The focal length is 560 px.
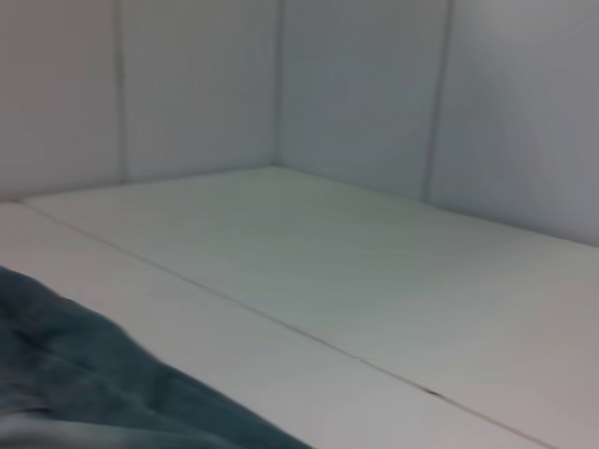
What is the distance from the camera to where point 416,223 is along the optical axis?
0.95 metres

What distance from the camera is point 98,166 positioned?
0.96 meters

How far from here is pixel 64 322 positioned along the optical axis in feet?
1.48

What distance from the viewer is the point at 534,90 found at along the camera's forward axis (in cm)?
92.4

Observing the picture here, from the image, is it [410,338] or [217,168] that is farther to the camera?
[217,168]

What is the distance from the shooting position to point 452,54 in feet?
3.25

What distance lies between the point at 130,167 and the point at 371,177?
461 mm

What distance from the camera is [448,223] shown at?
97.2cm

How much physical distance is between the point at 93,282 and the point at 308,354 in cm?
26.0

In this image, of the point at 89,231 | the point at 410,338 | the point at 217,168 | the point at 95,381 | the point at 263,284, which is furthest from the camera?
the point at 217,168

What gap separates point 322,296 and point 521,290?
0.840ft

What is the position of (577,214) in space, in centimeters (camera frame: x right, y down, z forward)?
(43.8, -1.8, 92.3)

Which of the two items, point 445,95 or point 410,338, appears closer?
point 410,338

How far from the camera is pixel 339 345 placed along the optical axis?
519 millimetres

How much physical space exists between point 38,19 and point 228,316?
0.57m

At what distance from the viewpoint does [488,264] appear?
0.78 metres

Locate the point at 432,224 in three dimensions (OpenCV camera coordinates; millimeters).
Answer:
(215, -2, 957)

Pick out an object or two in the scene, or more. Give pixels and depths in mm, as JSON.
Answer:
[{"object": "shorts", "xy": [104, 387], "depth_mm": 394}]
